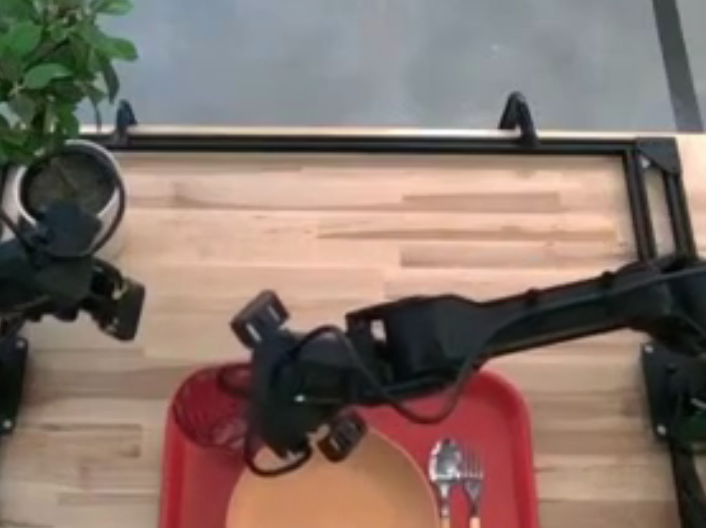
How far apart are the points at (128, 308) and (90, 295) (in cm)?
5.4
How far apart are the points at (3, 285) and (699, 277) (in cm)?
59.6
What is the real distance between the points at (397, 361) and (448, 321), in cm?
5.3
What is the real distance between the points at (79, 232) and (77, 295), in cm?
6.5
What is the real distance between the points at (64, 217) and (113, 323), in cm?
11.4
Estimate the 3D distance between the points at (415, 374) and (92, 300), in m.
0.338
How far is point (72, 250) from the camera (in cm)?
70.1
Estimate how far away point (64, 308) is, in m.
0.795
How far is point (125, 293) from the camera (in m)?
0.763
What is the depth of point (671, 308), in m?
0.645
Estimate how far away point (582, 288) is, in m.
0.659
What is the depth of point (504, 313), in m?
0.661
